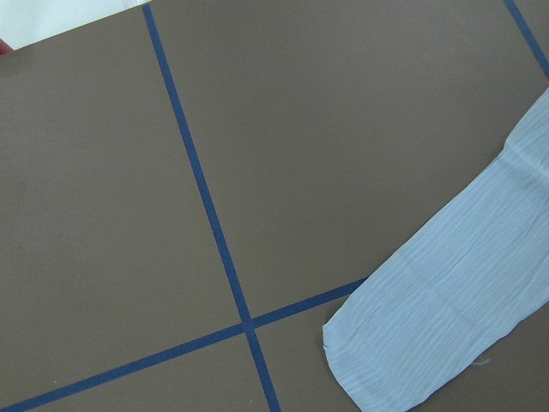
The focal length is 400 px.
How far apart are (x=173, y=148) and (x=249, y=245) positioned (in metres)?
0.14

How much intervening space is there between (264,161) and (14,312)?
1.002 feet

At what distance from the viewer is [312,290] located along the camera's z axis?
1.320 feet

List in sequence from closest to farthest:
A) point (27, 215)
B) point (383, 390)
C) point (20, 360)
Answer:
1. point (383, 390)
2. point (20, 360)
3. point (27, 215)

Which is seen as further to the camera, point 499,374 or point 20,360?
point 20,360

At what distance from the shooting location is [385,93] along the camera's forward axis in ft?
1.45

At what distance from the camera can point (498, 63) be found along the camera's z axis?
0.44 m

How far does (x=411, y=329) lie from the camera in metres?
0.39

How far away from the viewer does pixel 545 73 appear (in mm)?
437

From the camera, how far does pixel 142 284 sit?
41.2cm

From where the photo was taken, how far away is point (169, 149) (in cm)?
44.1

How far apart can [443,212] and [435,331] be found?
11.9cm

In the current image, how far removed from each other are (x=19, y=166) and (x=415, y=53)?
463 mm

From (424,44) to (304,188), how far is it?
0.22 m

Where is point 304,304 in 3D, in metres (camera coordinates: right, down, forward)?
(0.030, 0.096, 0.400)

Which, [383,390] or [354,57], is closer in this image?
[383,390]

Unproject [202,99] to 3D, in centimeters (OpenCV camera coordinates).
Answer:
(-8.2, -12.4, 45.2)

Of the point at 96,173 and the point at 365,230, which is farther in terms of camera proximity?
the point at 96,173

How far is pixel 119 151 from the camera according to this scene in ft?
1.46

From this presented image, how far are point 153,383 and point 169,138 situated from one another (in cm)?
25.5

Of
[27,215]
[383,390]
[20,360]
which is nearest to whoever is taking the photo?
[383,390]

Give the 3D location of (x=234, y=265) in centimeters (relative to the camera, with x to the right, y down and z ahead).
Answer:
(-4.1, 5.9, 41.1)

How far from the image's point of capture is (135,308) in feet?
1.34
